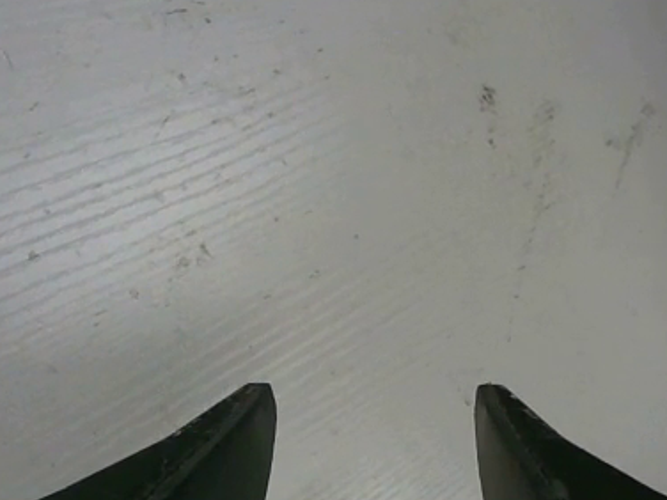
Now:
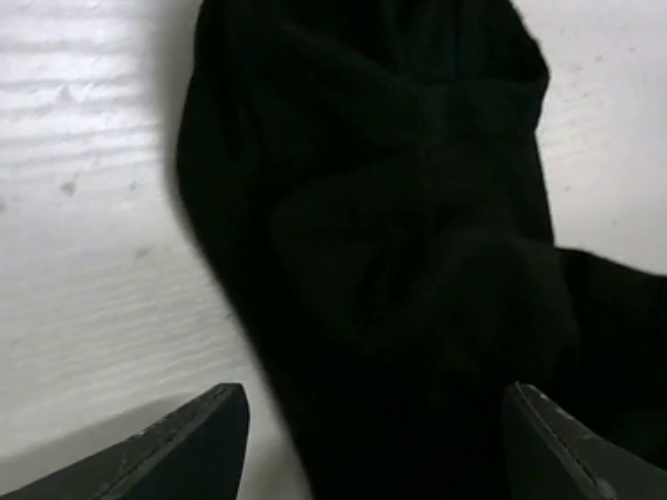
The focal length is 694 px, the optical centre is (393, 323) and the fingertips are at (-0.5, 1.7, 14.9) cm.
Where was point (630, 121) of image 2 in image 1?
[342, 124]
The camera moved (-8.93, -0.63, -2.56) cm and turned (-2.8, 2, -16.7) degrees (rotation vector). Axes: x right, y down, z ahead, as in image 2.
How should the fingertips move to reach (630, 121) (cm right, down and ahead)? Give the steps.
Match in image 1: (342, 124)
Lens distortion: small
With the camera's turn undone = (342, 124) rotated by (2.8, -2, 16.7) degrees = (382, 77)
Shift in x = 382 − 630 = -248 px
Pixels from centre = 382 − 393 = -11 px
Depth = (focal length × move right − pixels from centre × move ahead) ÷ shift = (694 × (-8.93) − (-11) × (-2.56)) ÷ (-248) = (-6197.42 − 28.16) ÷ (-248) = -6225.58 ÷ (-248) = 25.1 cm
Right of the camera ≈ 8.7 cm
Down from the camera ≈ -7.4 cm
From the fingertips = (right, down, depth) − fingertips = (8.7, -7.4, 25.1) − (-0.5, 1.7, 14.9) = (9.2, -9.1, 10.2) cm
Between the fingers? no
